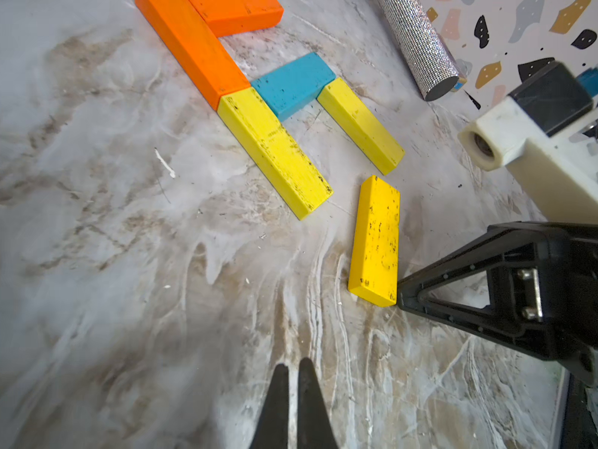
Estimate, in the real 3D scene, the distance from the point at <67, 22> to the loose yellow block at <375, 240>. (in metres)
0.223 m
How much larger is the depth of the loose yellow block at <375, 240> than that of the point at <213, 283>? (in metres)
0.050 m
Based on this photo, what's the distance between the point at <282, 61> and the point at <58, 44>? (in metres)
0.156 m
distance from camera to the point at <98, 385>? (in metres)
0.091 m
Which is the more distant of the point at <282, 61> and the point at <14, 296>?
The point at <282, 61>
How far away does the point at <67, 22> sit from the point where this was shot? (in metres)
0.140 m
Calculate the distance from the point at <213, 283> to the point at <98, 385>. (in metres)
0.057 m
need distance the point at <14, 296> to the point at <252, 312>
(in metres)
0.096 m
